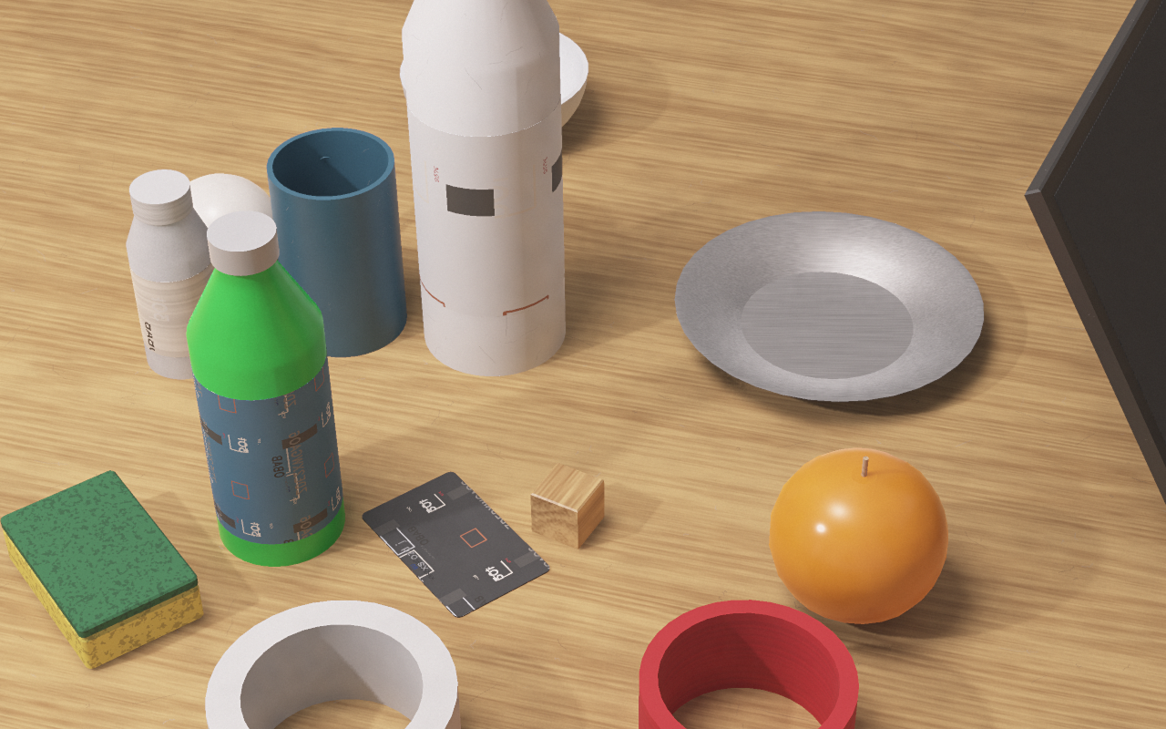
| the surface at (744, 264) behind the sponge seen at (102, 568) (depth) | 198 mm |
| the bottle seen at (264, 400) distance to camera | 949 mm |
| the mug seen at (342, 233) z-depth | 1084 mm |
